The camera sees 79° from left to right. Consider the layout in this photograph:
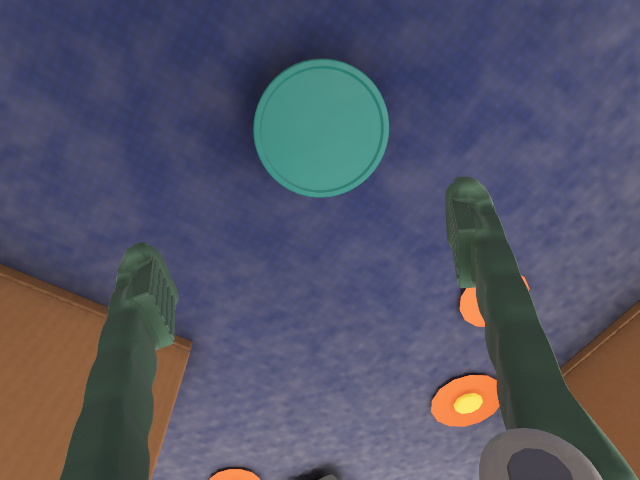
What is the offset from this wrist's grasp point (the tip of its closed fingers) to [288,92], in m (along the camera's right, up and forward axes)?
(-0.019, 0.118, 0.135)

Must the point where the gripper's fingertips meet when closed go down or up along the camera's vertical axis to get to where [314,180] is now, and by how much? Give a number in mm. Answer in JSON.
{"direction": "up", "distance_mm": 53}

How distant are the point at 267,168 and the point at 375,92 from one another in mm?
109

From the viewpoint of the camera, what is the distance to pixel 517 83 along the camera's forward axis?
0.379 meters

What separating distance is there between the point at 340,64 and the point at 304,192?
0.109 meters

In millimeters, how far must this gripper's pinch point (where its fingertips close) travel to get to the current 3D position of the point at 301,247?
267

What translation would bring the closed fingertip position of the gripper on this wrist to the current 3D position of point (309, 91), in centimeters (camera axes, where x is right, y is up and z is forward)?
(-0.2, 11.9, 13.6)

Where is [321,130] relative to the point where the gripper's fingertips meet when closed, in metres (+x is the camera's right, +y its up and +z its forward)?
(0.008, 0.092, 0.151)

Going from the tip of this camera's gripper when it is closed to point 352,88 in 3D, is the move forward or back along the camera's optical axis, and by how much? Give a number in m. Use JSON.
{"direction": "forward", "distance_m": 0.137}

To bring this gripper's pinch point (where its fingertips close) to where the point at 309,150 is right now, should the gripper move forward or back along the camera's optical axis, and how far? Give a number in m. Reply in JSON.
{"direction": "forward", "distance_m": 0.158}

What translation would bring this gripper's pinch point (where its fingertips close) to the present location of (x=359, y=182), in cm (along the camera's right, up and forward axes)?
(4.2, 5.2, 17.3)

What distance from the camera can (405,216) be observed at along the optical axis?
0.436 meters

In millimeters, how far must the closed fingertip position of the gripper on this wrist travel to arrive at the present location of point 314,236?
262

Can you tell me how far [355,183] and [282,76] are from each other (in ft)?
0.354

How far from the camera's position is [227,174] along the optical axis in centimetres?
39.8

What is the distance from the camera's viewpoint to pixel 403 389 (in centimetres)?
56.2

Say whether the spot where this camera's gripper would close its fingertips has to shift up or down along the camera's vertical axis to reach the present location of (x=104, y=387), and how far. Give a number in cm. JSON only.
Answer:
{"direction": "down", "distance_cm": 3.9}

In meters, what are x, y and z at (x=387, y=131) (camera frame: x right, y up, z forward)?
(0.057, 0.092, 0.330)

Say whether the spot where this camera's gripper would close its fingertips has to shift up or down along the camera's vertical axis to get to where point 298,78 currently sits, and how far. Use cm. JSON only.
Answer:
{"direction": "up", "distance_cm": 12.8}

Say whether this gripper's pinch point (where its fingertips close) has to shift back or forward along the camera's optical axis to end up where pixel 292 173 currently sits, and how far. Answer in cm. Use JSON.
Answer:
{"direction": "forward", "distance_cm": 16.6}
